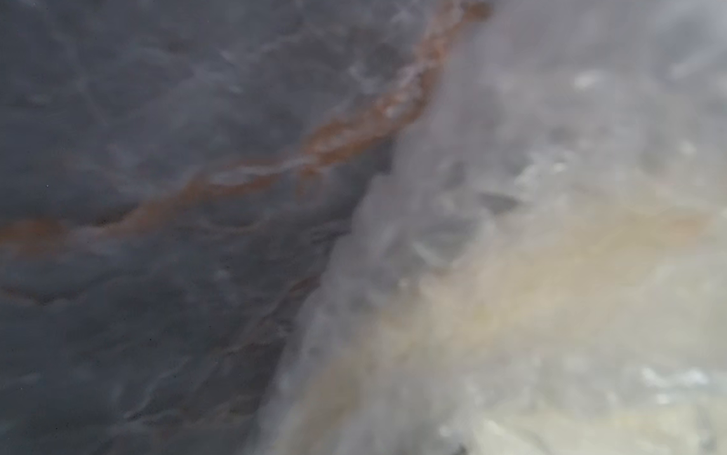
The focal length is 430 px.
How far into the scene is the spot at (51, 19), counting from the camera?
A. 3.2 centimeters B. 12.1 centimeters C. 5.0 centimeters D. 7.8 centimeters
C
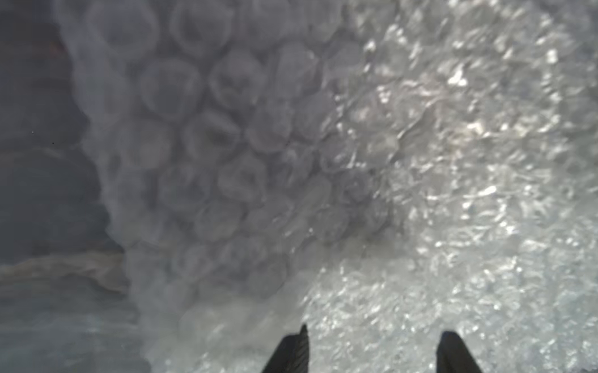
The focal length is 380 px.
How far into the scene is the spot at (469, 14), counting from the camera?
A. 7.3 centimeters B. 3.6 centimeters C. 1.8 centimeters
A
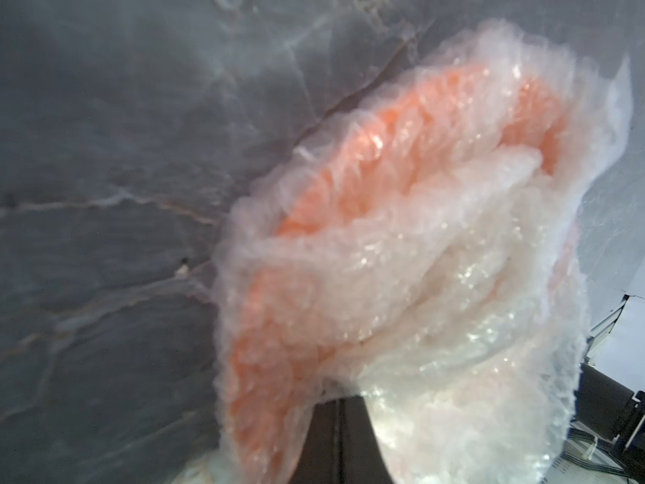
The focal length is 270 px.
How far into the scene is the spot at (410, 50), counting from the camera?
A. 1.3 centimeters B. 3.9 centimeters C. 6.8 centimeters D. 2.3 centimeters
C
